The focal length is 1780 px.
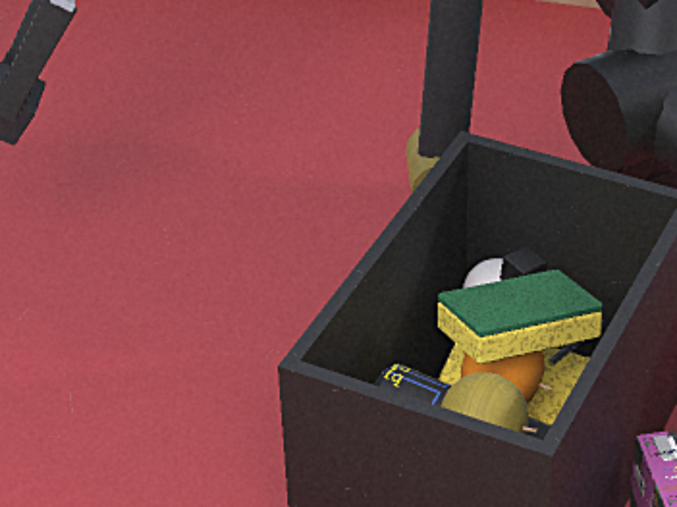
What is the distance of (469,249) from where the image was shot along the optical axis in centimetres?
147.8

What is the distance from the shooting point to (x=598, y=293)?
143.9 centimetres

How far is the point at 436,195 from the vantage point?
1378mm

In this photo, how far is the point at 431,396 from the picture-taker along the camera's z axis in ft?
4.23

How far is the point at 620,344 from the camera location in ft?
4.05

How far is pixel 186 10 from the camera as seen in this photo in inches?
78.26

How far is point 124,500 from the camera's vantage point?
1.43m
